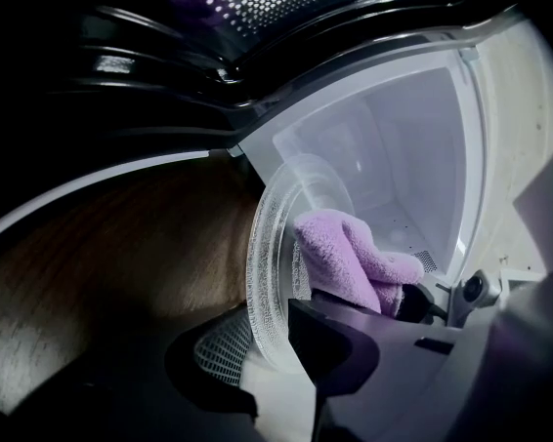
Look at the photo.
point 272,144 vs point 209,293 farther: Point 272,144.
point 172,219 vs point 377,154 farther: Point 377,154.
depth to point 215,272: 91 millimetres.
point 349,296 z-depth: 87 millimetres.
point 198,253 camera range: 85 millimetres.
